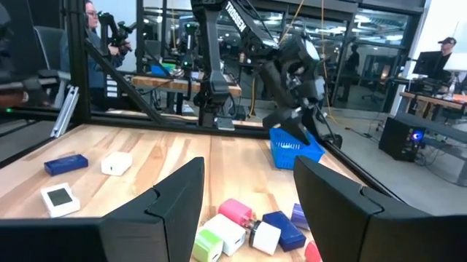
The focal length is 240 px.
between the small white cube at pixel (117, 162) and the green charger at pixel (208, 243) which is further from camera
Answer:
The small white cube
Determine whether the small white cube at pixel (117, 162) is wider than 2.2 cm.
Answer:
Yes
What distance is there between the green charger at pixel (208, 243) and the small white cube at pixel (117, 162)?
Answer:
Roughly 26.0 cm
